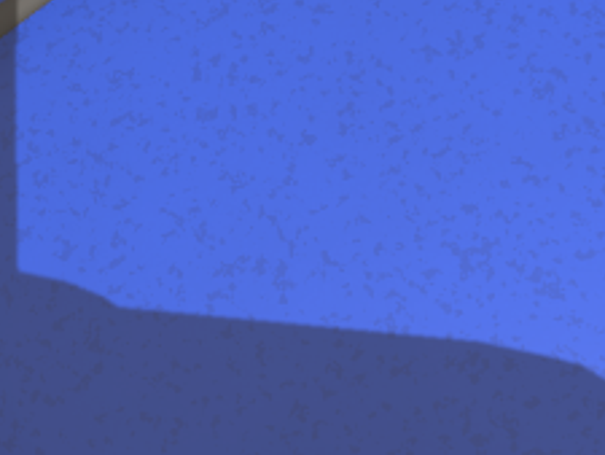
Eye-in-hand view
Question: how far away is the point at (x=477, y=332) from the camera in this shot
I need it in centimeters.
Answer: Estimated at 13.5 centimeters.

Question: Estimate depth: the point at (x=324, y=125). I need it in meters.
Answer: 0.147 meters.

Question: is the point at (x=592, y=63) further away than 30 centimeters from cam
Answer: no

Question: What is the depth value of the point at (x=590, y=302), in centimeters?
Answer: It's 13.4 centimeters away.

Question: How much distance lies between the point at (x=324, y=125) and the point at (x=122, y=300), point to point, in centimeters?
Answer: Looks like 4.1 centimeters.

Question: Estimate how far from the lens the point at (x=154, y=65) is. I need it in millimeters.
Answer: It's about 155 millimeters away.

